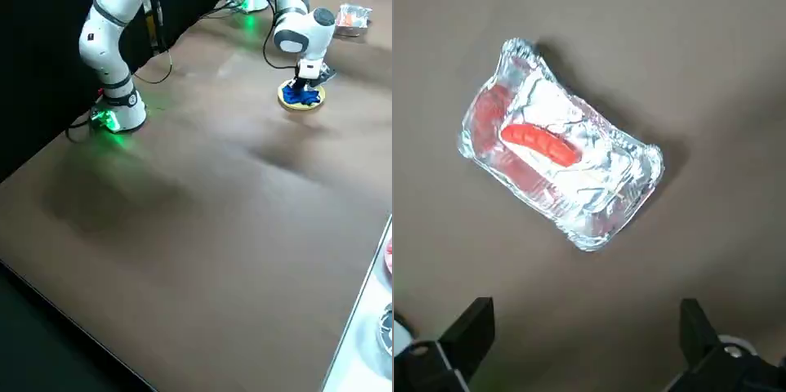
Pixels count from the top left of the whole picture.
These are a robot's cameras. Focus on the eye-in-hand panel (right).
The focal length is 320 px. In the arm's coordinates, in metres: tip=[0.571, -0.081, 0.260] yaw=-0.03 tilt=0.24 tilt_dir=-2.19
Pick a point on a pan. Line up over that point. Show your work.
Pan: at (613, 175)
Spot straight below the gripper: (629, 178)
Error right in the image ≈ -0.020 m
Error up in the image ≈ 0.001 m
Image right, in the arm's axes = (cos(yaw), sin(yaw)) = (cos(-0.03), sin(-0.03)) = (1.000, -0.030)
Image up, in the arm's axes = (-sin(yaw), cos(yaw)) = (0.030, 1.000)
Move = error right × image right + error up × image up = -0.020 × (1.000, -0.030) + 0.001 × (0.030, 1.000) = (-0.020, 0.002) m
New position = tip + move = (0.571, -0.081) + (-0.020, 0.002) = (0.551, -0.079) m
Distance to move = √((-0.020)² + 0.002²) = 0.02010 m
Lined up already (within 0.02 m)? 0.02010 ≥ 0.02, so no
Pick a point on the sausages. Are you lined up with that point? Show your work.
Sausages: at (538, 145)
Spot straight below the gripper: (629, 178)
Error right in the image ≈ -0.116 m
Error up in the image ≈ 0.039 m
Image right, in the arm's axes = (cos(yaw), sin(yaw)) = (cos(-0.03), sin(-0.03)) = (1.000, -0.030)
Image up, in the arm's axes = (-sin(yaw), cos(yaw)) = (0.030, 1.000)
Move = error right × image right + error up × image up = -0.116 × (1.000, -0.030) + 0.039 × (0.030, 1.000) = (-0.115, 0.042) m
New position = tip + move = (0.571, -0.081) + (-0.115, 0.042) = (0.456, -0.039) m
Distance to move = √((-0.115)² + 0.042²) = 0.122 m
Lined up (within 0.02 m)? 0.122 ≥ 0.02, so no
